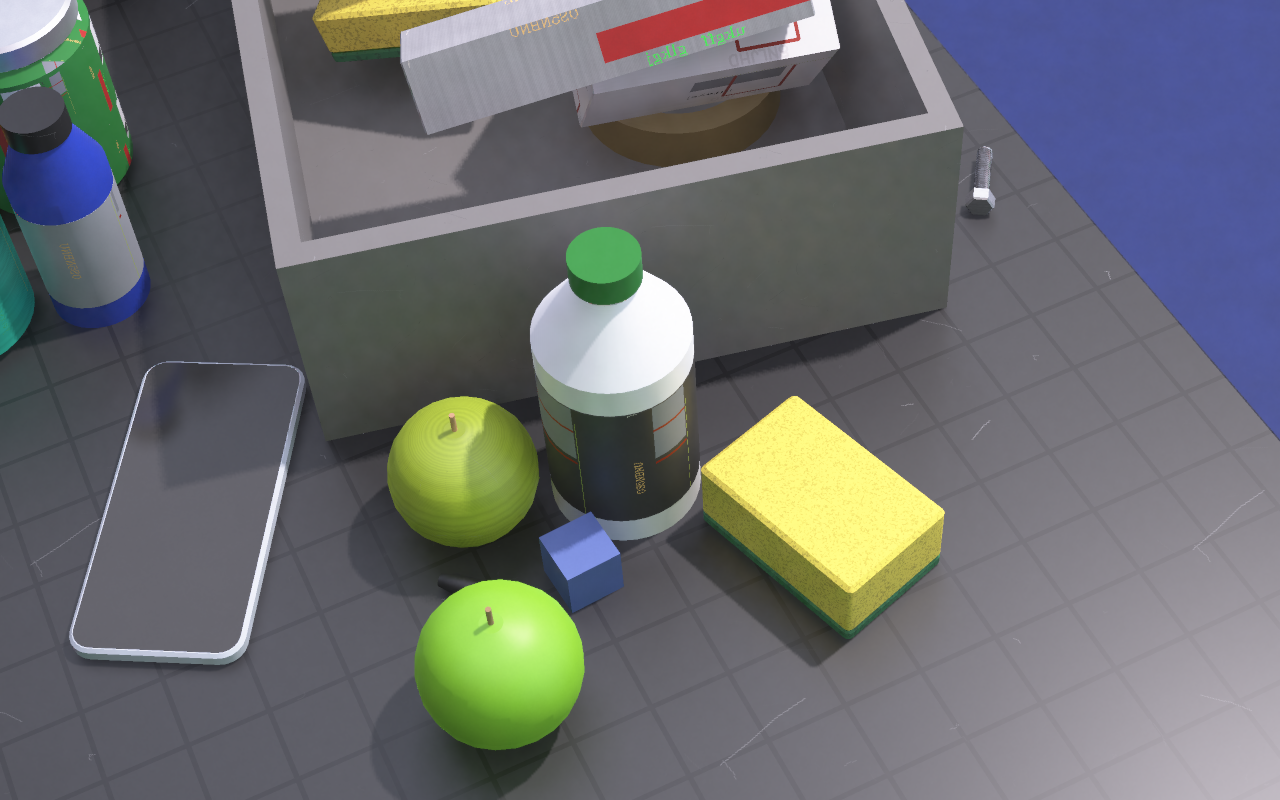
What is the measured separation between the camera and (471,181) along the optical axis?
1.056 meters

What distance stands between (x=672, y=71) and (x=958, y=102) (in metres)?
0.185

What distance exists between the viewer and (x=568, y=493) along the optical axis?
90.8 cm

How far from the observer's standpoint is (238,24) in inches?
37.93

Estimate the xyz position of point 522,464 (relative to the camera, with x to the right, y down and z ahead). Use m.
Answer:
(-0.050, 0.028, 0.890)

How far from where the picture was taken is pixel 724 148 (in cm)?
105.0

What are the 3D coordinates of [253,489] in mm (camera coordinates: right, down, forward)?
(-174, 40, 937)

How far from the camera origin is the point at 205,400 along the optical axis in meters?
0.970

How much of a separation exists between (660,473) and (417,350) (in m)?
0.127

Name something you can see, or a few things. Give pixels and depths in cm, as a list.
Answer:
- bottle (70, 212): 95.1 cm

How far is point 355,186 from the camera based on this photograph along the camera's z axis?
1058 mm

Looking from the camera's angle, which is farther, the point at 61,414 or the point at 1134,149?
the point at 1134,149

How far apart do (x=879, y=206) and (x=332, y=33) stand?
0.309 m

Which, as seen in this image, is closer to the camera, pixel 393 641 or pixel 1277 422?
pixel 393 641

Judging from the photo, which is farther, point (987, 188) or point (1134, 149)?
point (1134, 149)

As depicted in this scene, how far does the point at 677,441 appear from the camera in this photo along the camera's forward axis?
2.887 ft

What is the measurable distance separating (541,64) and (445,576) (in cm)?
23.3

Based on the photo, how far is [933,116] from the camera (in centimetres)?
90.2
